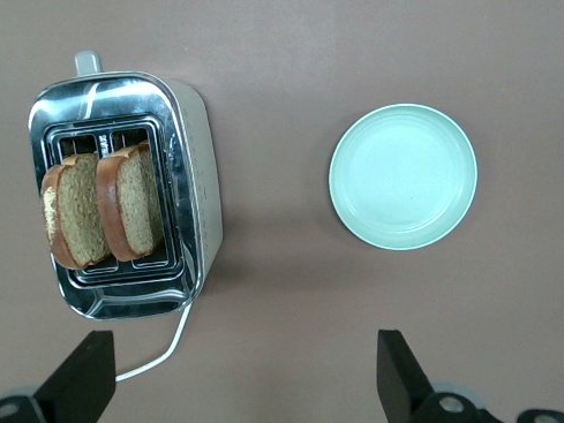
camera depth of the plate seen at column 404, row 165: 61.1 cm
the plate seen at column 404, row 165 width across: 19.9 cm
range to the bread slice seen at column 129, row 209: 41.3 cm
measured depth of the toaster seen at column 99, row 111: 42.7 cm
